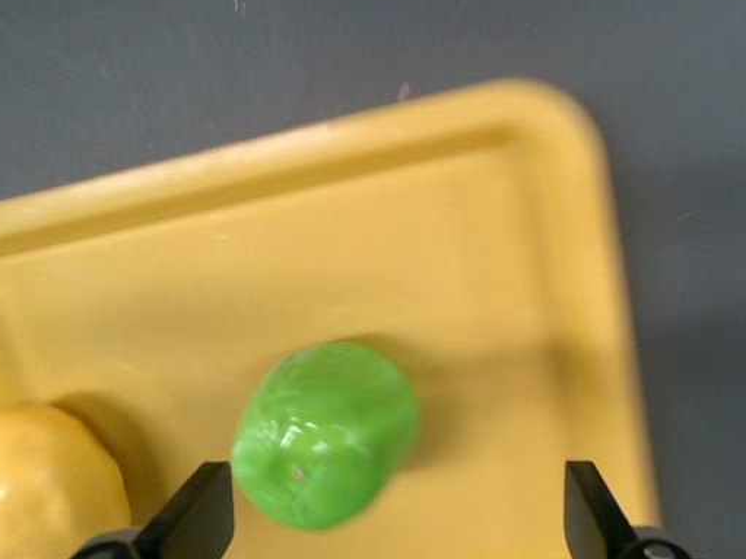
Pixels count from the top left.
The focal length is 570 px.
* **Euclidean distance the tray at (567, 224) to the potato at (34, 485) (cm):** 26.4
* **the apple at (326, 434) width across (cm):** 7.8
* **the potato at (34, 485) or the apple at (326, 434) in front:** apple
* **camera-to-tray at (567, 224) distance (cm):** 22.6
